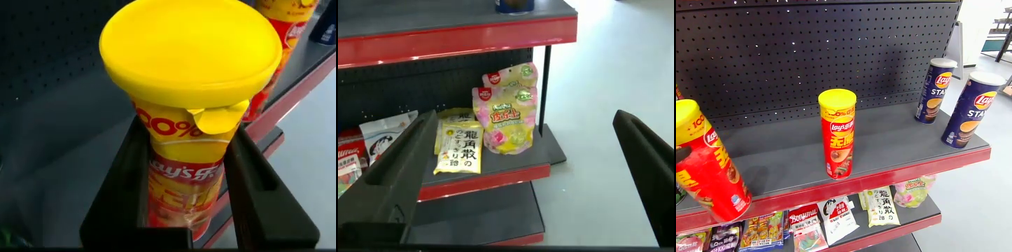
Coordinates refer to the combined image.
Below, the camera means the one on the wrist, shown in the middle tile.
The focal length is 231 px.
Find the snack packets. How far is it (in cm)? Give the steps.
Pixel: (462, 143)
Endpoints: (441, 147), (481, 150)
Apparent span = √((481 - 441)² + (150 - 147)²) = 40 px
True span ≈ 12.2 cm
Depth = focal length · true span / apparent span = 231 · 12.2 / 40 = 70.5 cm
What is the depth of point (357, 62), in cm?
33.7
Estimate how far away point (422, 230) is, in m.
0.945
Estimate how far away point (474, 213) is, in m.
0.989
